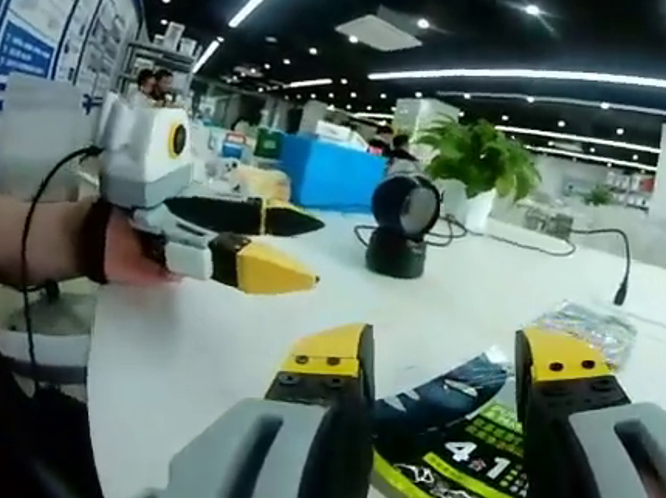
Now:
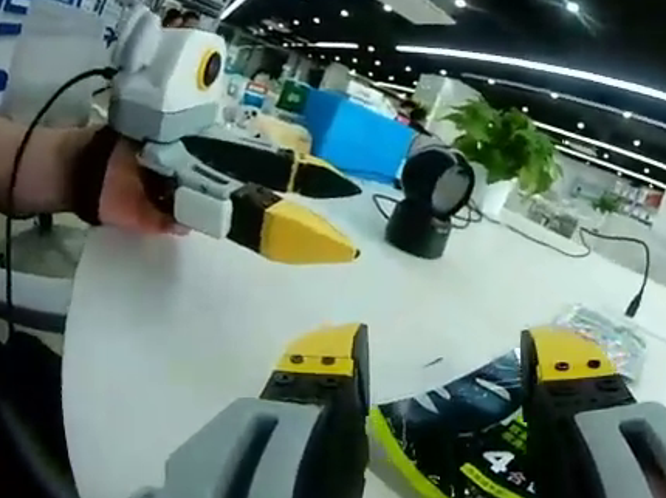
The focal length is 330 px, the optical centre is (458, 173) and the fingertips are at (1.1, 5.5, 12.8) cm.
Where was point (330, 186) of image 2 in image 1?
[296, 224]
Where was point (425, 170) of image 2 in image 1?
[391, 197]
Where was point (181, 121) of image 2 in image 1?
[161, 187]
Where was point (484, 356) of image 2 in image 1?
[456, 360]
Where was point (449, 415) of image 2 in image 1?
[417, 413]
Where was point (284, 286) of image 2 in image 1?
[269, 315]
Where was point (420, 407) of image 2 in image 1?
[389, 407]
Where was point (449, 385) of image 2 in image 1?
[419, 388]
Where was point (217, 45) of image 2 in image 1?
[181, 118]
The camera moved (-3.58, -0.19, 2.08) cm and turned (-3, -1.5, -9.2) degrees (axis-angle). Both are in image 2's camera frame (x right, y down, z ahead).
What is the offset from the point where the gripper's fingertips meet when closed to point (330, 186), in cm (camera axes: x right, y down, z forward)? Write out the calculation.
In image 1: (296, 224)
Lens distortion: too large to triangulate
Depth ≈ 22.3 cm
Right of the camera ≈ -9.1 cm
Down from the camera ≈ 0.9 cm
From the fingertips = (right, down, depth) − fingertips = (-9.1, 0.9, 22.3) − (1.1, 5.5, 12.8) = (-10.2, -4.6, 9.5) cm
Would the fingertips close on that exact spot? no
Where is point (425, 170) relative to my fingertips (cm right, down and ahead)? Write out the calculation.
In image 1: (391, 197)
Lens distortion: small
Corrected for the turn = (391, 197) rotated by (3, 1.5, 9.2) degrees = (398, 169)
Shift in x = 398 − 425 = -27 px
Pixels from centre = 398 − 458 = -60 px
Depth = (focal length × move right − pixels from centre × move ahead) ÷ shift = (330 × (-3.58) − (-60) × 2.08) ÷ (-27) = (-1181.4 − (-124.8)) ÷ (-27) = -1056.6 ÷ (-27) = 39.1 cm
Right of the camera = (x − centre x) × depth ÷ focal length = (425 − 458) × 39.1 ÷ 330 = -3.9 cm
Down from the camera = (y − centre y) × depth ÷ focal length = (170 − 173) × 39.1 ÷ 330 = -0.4 cm
From the fingertips = (right, down, depth) − fingertips = (-3.9, -0.4, 39.1) − (1.1, 5.5, 12.8) = (-5.0, -5.9, 26.3) cm
Would the fingertips close on that exact spot? no
